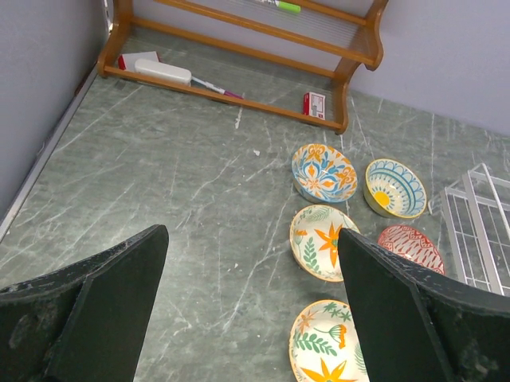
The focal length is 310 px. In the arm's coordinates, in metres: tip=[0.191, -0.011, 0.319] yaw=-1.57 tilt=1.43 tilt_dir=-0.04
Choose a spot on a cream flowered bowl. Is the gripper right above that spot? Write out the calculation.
Cream flowered bowl: at (315, 226)
Where the gripper would land: (193, 329)
Offset right in the image ≈ 0.179 m
Offset up in the image ≈ 0.163 m
Image right, in the arm's axes = (cos(yaw), sin(yaw)) = (cos(-1.57), sin(-1.57)) = (0.001, -1.000)
Image up, in the arm's axes = (-sin(yaw), cos(yaw)) = (1.000, 0.001)
Move = offset right × image right + offset up × image up = 0.179 × (0.001, -1.000) + 0.163 × (1.000, 0.001) = (0.163, -0.179) m
Target = tip + move = (0.191, -0.011) + (0.163, -0.179) = (0.354, -0.190) m
Length of the move = √(0.163² + (-0.179)²) = 0.242 m
Lined up (within 0.02 m)? 0.242 ≥ 0.02, so no
